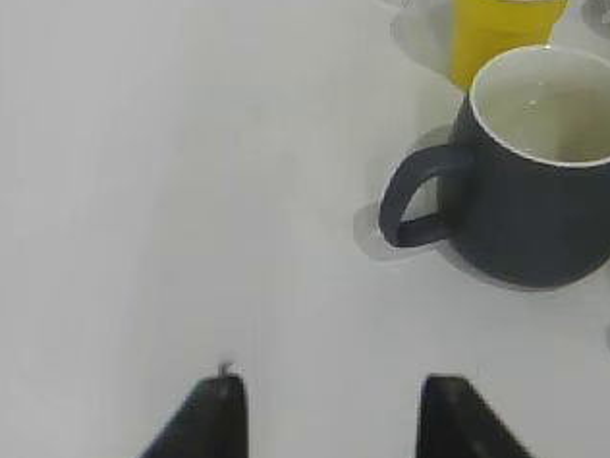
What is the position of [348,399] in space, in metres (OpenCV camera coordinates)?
(0.018, 0.072, 0.404)

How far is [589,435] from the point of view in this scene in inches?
15.53

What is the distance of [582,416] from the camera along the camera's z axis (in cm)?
40.0

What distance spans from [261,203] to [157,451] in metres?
0.381

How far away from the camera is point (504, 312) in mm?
436

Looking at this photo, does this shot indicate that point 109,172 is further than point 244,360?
Yes

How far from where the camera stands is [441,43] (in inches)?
22.29

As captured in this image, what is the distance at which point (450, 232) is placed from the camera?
17.18 inches

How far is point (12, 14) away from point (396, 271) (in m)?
0.297

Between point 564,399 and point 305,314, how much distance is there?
0.385 ft

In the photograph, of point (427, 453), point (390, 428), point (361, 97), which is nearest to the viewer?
point (427, 453)

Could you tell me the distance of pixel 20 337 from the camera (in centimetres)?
42.2

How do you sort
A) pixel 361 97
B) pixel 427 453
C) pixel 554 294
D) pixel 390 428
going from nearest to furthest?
pixel 427 453
pixel 390 428
pixel 554 294
pixel 361 97

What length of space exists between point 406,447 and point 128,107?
247 millimetres

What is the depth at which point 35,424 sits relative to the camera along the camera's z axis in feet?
1.294

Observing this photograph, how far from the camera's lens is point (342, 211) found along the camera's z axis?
18.69 inches

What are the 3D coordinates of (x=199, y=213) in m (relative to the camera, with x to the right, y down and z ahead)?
(-0.052, -0.008, 0.472)

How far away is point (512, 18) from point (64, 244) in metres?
0.250

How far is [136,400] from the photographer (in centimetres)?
40.2

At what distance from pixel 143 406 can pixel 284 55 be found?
0.241 metres

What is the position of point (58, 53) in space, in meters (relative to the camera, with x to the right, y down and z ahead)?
(-0.144, -0.103, 0.553)

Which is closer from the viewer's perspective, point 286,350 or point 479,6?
point 286,350

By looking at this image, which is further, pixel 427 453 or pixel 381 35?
pixel 381 35
